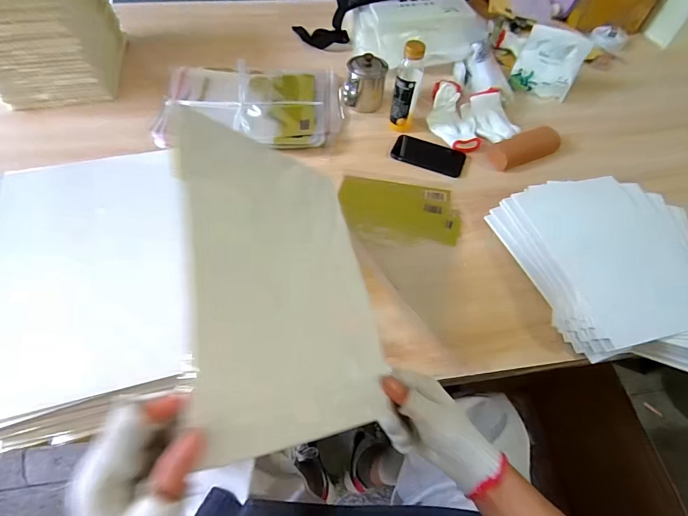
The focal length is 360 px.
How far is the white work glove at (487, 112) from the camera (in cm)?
81.3
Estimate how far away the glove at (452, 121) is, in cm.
82.6
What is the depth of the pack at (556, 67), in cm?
83.6
